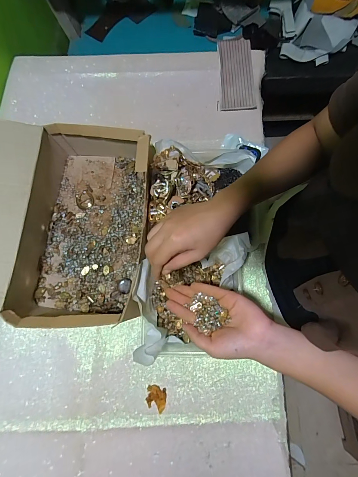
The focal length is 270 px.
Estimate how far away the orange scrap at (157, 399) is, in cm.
45.9
